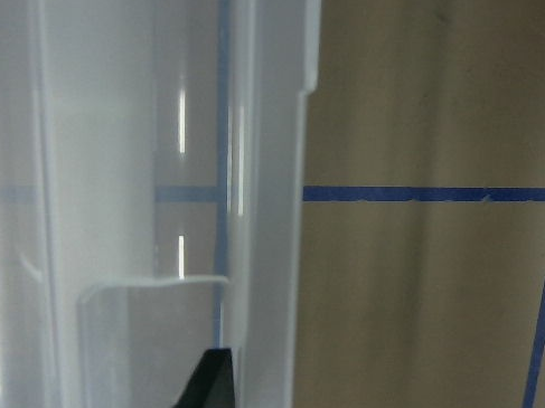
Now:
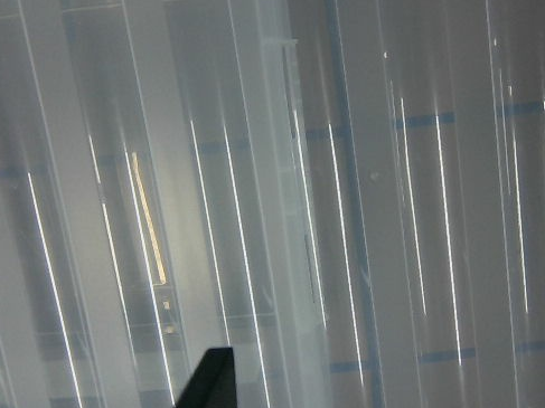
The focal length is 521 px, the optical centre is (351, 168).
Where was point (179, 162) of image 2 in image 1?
out of view
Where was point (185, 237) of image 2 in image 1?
out of view
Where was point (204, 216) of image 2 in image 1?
out of view
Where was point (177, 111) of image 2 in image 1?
out of view
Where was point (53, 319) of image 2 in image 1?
out of view
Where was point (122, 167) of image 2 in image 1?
out of view
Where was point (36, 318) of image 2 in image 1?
out of view
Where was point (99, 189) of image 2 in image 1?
out of view
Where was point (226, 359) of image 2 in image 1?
on the gripper
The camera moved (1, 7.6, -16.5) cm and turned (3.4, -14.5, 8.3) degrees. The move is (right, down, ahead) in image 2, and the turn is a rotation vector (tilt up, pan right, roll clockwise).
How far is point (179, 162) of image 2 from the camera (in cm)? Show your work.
Same point in image 1: out of view, so can't triangulate
Depth: about 32.5 cm
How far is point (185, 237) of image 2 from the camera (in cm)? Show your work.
Same point in image 1: out of view, so can't triangulate
Depth: about 33.4 cm
